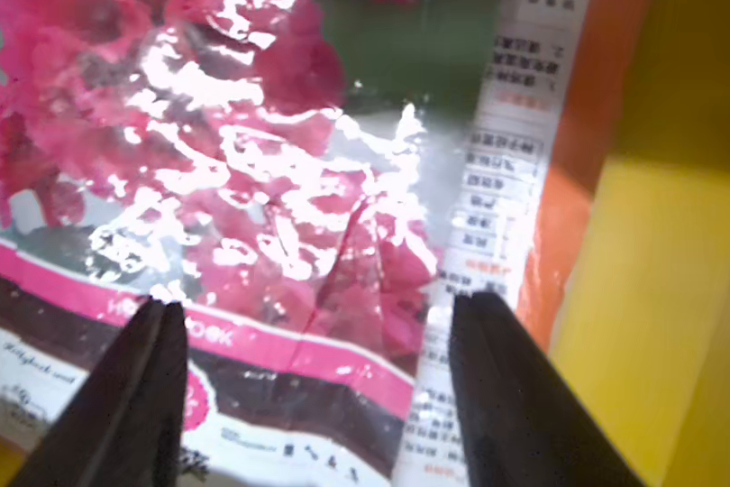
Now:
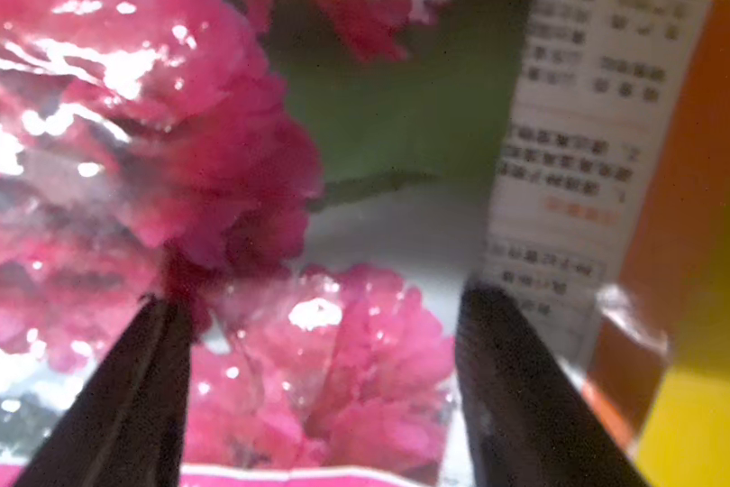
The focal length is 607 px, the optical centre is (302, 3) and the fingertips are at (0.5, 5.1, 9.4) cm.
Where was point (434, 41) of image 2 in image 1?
out of view
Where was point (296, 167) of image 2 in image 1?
[327, 79]
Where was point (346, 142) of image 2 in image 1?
[364, 63]
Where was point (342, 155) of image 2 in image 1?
[360, 74]
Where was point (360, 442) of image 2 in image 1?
[359, 320]
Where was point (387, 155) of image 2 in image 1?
[393, 77]
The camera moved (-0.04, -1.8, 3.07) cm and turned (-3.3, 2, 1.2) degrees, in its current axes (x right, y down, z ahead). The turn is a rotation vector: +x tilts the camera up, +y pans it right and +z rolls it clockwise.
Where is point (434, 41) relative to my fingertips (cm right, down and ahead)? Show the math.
Match in image 1: out of view, so can't triangulate
Depth ~ 8.4 cm
Right of the camera = (x - centre x) * depth / focal length = (434 - 302) * 8.4 / 607 = 1.8 cm
Down from the camera = (y - centre y) * depth / focal length = (41 - 3) * 8.4 / 607 = 0.5 cm
Offset = (right, down, depth) - fingertips = (1.8, 0.5, 8.4) - (0.5, 5.1, 9.4) = (1.3, -4.6, -1.0) cm
Would closing now pinch that exact spot? no
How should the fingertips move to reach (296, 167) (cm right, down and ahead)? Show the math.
Match in image 1: (327, 79)
Lens distortion: small
Corrected for the turn = (327, 79) rotated by (3.3, -2, -1.2) degrees = (307, 43)
Parallax in y = 43 - 167 = -124 px
Pixels from centre = 43 - 3 = 40 px
Depth = (focal length * move down - pixels from centre * move ahead) / parallax = (607 * (-1.8) - 40 * 3.07) / (-124) = (-1092.6 - 122.8) / (-124) = -1215.4 / (-124) = 9.8 cm
Right of the camera = (x - centre x) * depth / focal length = (296 - 302) * 9.8 / 607 = -0.1 cm
Down from the camera = (y - centre y) * depth / focal length = (167 - 3) * 9.8 / 607 = 2.6 cm
Offset = (right, down, depth) - fingertips = (-0.1, 2.6, 9.8) - (0.5, 5.1, 9.4) = (-0.6, -2.5, 0.4) cm
Would closing now pinch that exact spot? no
